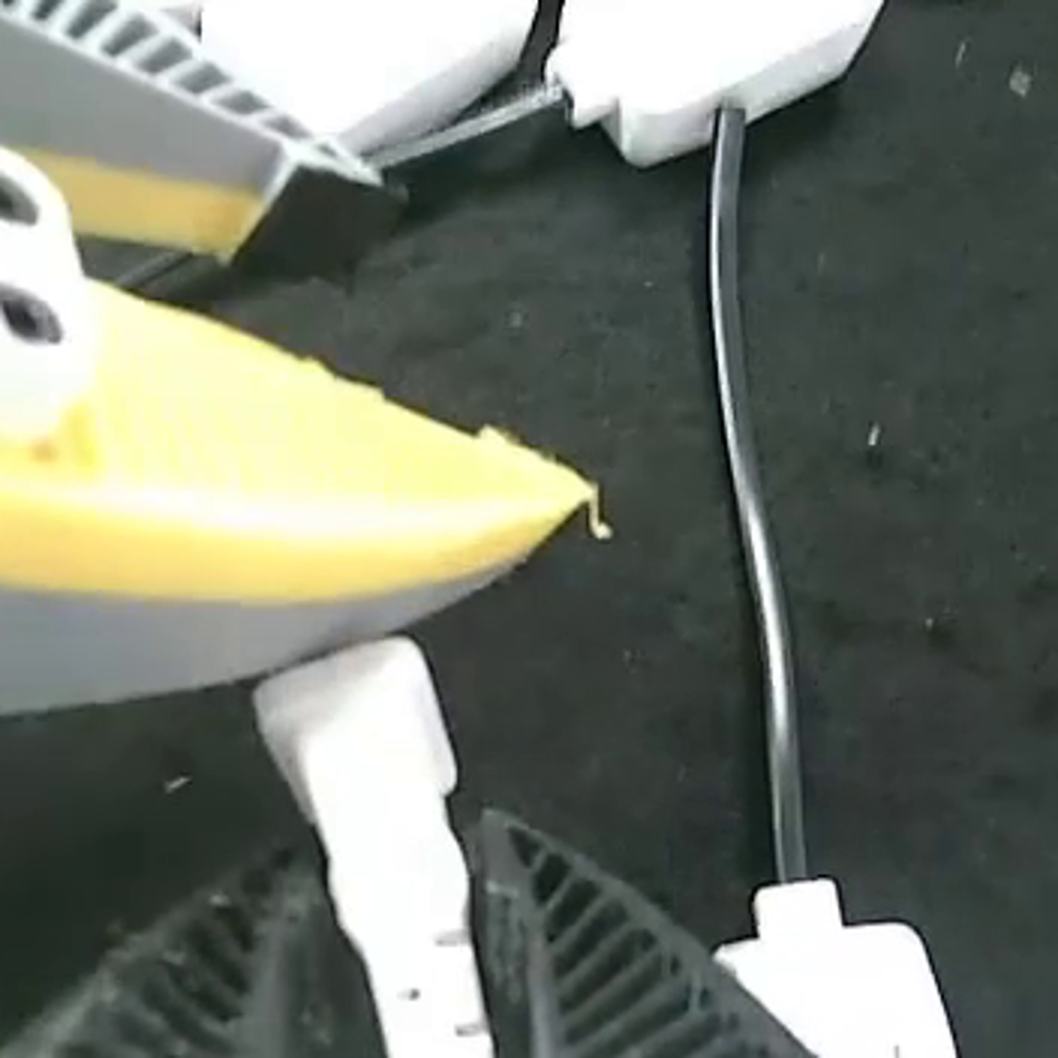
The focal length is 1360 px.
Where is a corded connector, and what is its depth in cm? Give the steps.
Position in the image: (665, 40)
Opposite edges: (548, 64), (849, 64)
Span in the image = 849 − 548 = 301 px
Physical span ≈ 5.2 cm
Depth = focal length × physical span / span in the image = 1360 × 5.2 / 301 = 23.5 cm
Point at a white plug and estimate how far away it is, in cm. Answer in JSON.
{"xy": [852, 987], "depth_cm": 17.5}
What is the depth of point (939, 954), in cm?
20.6
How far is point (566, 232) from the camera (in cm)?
22.8
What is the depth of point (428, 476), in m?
0.097
